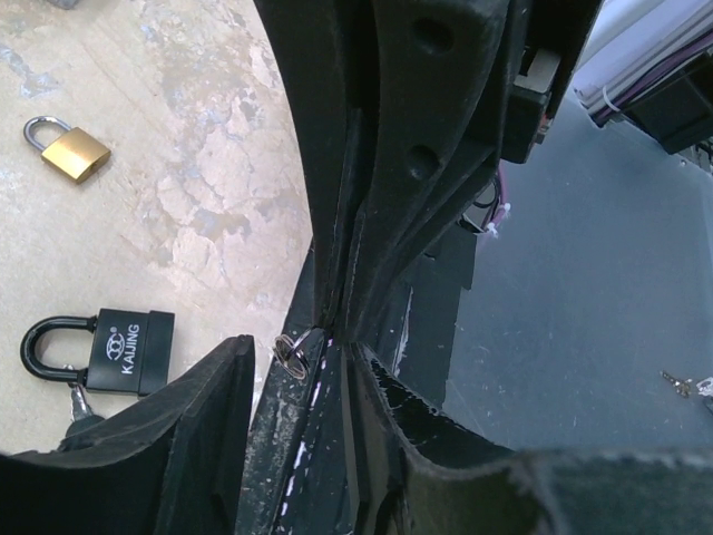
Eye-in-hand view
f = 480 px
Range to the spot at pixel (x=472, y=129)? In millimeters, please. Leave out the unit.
134
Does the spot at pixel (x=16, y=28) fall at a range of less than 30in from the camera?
Yes
